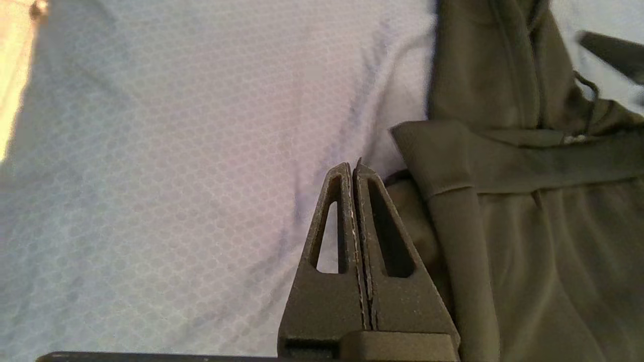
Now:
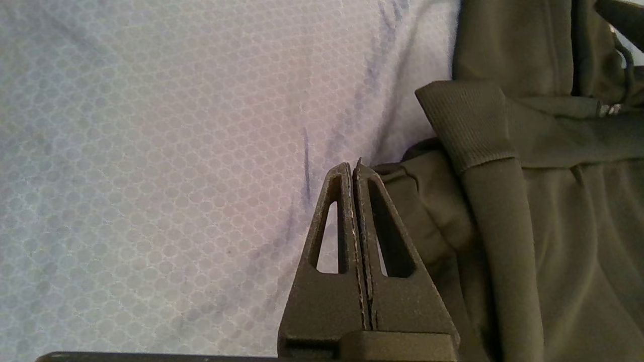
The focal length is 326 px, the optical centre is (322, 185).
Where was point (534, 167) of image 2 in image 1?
[496, 193]
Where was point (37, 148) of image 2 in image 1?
[69, 179]
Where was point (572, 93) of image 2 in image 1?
[538, 126]
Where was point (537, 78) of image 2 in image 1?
[502, 113]
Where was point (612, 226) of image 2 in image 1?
[570, 244]
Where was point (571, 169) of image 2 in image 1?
[532, 194]
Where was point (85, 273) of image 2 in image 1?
[107, 285]
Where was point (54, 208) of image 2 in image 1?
[82, 230]
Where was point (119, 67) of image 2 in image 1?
[139, 110]
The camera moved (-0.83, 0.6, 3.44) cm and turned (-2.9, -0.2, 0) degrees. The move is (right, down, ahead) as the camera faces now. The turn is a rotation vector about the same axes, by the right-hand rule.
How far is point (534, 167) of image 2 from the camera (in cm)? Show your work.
In image 1: (496, 193)
Lens distortion: small
Without the rotation = (496, 193) rotated by (2.9, 0.2, 0) degrees = (497, 176)
Parallax in x = 497 - 534 = -37 px
Pixels from centre = 497 - 322 = 175 px
Depth = (focal length × move right - pixels from centre × move ahead) / parallax = (326 × (-0.83) - 175 × 3.44) / (-37) = (-270.58 - 602) / (-37) = -872.58 / (-37) = 23.6 cm
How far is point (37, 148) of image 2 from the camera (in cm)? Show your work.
In image 1: (69, 179)
Lens distortion: small
Without the rotation = (69, 179) rotated by (2.9, 0.2, 0) degrees = (70, 163)
Parallax in x = 70 - 37 = 33 px
Pixels from centre = 70 - 322 = -252 px
Depth = (focal length × move right - pixels from centre × move ahead) / parallax = (326 × (-0.83) - (-252) × 3.44) / 33 = (-270.58 - (-866.88)) / 33 = 596.3 / 33 = 18.1 cm
